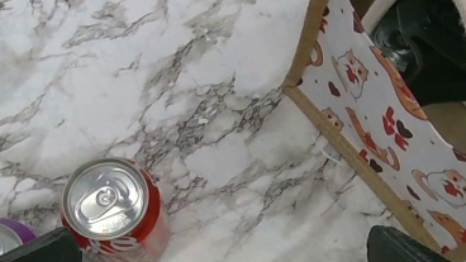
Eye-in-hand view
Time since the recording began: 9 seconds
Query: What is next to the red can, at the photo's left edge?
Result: A partly visible purple can is next to the red can.
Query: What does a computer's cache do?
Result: It keeps frequently used data close at hand so it can be accessed faster.
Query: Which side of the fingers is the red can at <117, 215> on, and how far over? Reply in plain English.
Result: Probably 7.2 cm to the left.
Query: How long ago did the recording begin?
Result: 9 seconds ago
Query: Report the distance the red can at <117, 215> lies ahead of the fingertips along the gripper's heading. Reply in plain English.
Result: Something like 9.7 cm.
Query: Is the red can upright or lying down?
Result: Upright
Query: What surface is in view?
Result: A white and grey marble-patterned surface
